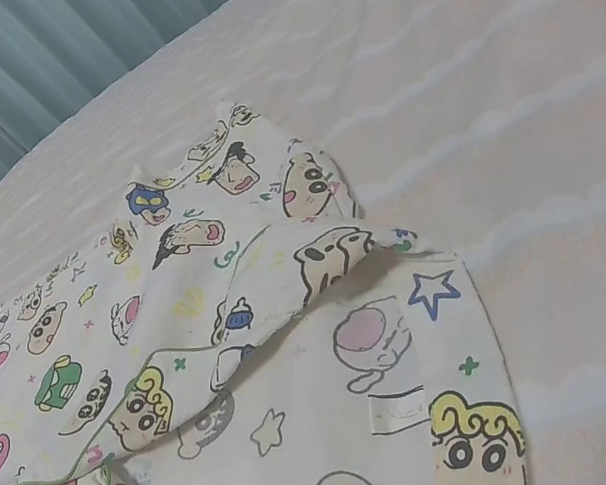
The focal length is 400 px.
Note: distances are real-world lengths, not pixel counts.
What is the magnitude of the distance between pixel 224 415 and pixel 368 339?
0.257 ft

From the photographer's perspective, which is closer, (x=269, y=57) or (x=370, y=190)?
(x=370, y=190)

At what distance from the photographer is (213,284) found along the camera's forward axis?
25.7 cm

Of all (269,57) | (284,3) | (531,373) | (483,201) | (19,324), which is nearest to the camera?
(531,373)

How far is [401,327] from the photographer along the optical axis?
0.581 ft

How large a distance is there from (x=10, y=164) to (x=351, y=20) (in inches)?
67.72

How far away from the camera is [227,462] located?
0.160 meters

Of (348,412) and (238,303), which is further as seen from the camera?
(238,303)

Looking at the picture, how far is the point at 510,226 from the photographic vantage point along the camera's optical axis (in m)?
0.190

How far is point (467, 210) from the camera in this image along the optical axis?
20.9 centimetres

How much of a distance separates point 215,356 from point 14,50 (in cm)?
170.8

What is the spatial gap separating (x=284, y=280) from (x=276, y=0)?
0.672m

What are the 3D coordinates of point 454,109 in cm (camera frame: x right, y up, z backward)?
(9.8, 8.5, -26.1)

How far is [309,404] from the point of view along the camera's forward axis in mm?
165

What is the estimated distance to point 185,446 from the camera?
176 millimetres

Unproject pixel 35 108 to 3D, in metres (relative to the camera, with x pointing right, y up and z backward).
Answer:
(-1.057, 0.625, -1.419)

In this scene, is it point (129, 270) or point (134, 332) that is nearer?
point (134, 332)

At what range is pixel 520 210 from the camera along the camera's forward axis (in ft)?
0.633

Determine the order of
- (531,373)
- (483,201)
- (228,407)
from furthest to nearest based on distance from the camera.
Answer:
1. (483,201)
2. (228,407)
3. (531,373)

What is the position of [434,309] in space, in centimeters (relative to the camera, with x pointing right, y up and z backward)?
(5.8, -2.7, -17.5)

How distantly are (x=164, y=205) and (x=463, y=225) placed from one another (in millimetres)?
245

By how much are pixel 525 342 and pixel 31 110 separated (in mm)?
1845

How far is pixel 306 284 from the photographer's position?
0.189 meters
